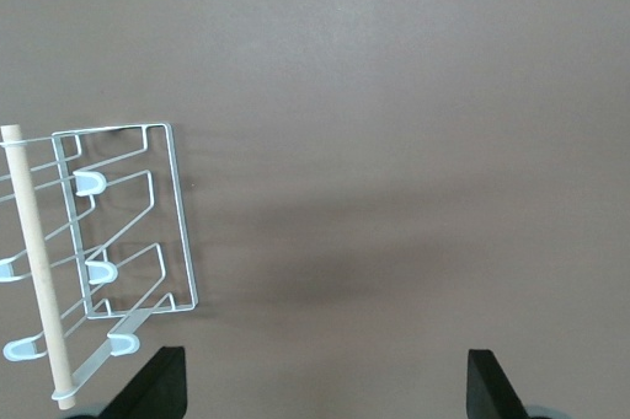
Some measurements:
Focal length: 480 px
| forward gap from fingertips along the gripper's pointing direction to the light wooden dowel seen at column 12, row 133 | 22 centimetres |
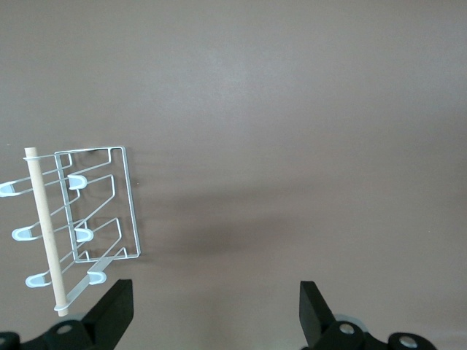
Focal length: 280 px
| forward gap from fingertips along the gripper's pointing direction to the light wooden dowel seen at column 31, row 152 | 22 centimetres |
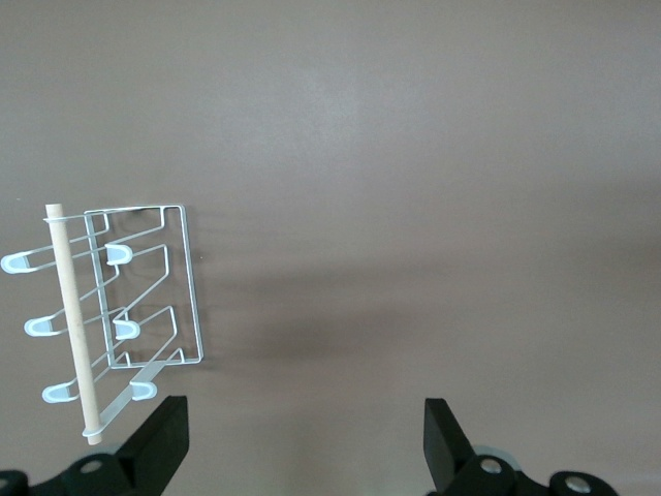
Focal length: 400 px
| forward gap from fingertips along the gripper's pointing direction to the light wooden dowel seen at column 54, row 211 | 21 centimetres |
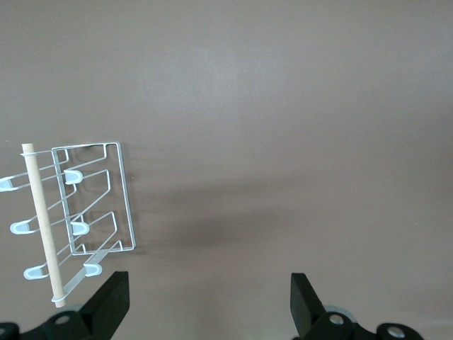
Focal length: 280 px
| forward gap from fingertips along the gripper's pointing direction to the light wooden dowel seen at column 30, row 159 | 22 centimetres |
